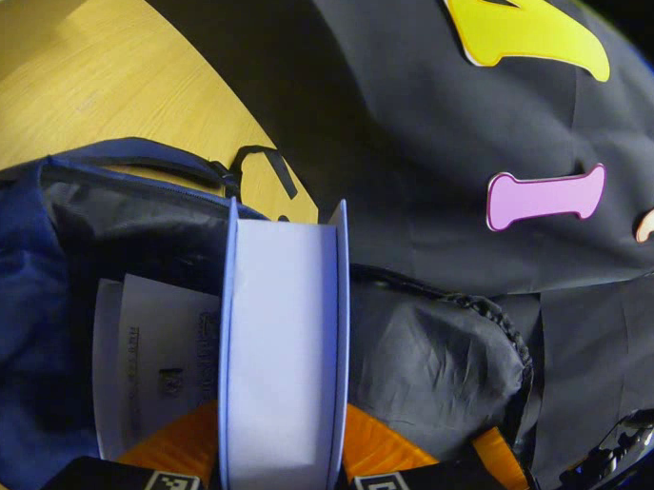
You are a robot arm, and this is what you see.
Is pixel x=381, y=158 at a shallower depth than pixel x=147, y=451? (yes/no)
=> no
What's the range from the camera to pixel x=150, y=168?
=> 20.8 cm
Is pixel x=330, y=251 in excess of 26 cm from the lens? (yes/no)
=> no
Along the viewing direction, how far away is pixel x=172, y=452?
=> 7.1 cm
distance camera pixel x=258, y=304
=> 9.8 cm
Can you tell if pixel x=465, y=127 is more than 20 cm away from the camera? (yes/no)
=> yes
Calculate the distance from pixel x=330, y=251 to pixel x=465, y=127.
=> 36.8 cm
